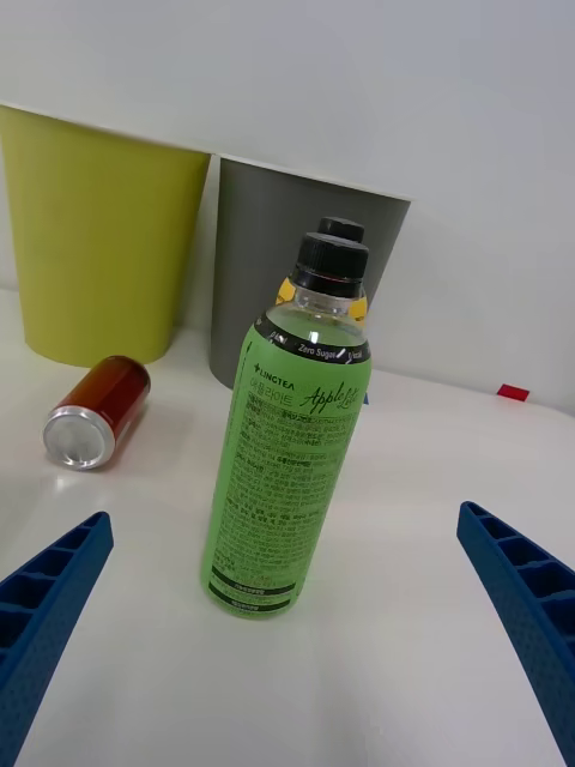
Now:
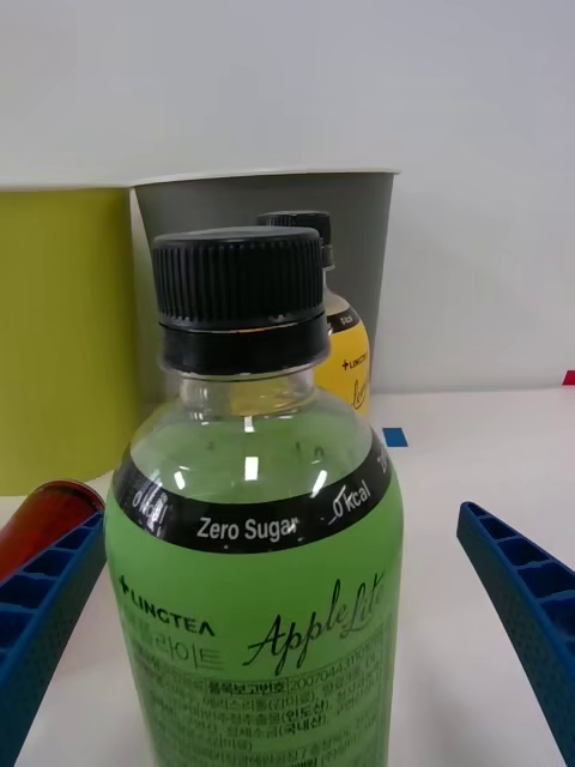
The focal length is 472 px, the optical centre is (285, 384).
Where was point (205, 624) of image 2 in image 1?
[291, 384]
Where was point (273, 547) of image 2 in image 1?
[325, 360]
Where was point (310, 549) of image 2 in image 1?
[338, 366]
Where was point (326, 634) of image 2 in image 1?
[333, 402]
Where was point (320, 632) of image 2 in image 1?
[331, 400]
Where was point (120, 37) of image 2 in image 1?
[231, 30]
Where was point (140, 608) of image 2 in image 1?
[263, 376]
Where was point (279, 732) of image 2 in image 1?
[302, 442]
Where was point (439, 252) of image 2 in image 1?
[430, 265]
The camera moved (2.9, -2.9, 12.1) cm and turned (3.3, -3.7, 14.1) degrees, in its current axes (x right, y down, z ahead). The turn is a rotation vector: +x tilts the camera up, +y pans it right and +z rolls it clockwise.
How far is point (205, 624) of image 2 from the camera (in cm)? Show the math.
Same point in image 1: (291, 384)
Lens distortion: small
With the camera's turn undone = (291, 384) rotated by (-3.3, 3.7, -14.1) degrees = (324, 406)
Disparity in y = 406 - 624 = -218 px
Pixels from centre = 406 - 384 = 22 px
Depth = (focal length × move down - pixels from centre × move ahead) / disparity = (472 × (-2.9) - 22 × 12.1) / (-218) = (-1368.8 - 266.2) / (-218) = -1635 / (-218) = 7.5 cm
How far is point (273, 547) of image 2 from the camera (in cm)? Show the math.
Same point in image 1: (325, 360)
Lens distortion: small
With the camera's turn undone = (325, 360) rotated by (-3.3, 3.7, -14.1) degrees = (352, 374)
Disparity in y = 374 - 547 = -173 px
Pixels from centre = 374 - 384 = -10 px
Depth = (focal length × move down - pixels from centre × move ahead) / disparity = (472 × (-2.9) - (-10) × 12.1) / (-173) = (-1368.8 - (-121)) / (-173) = -1247.8 / (-173) = 7.2 cm
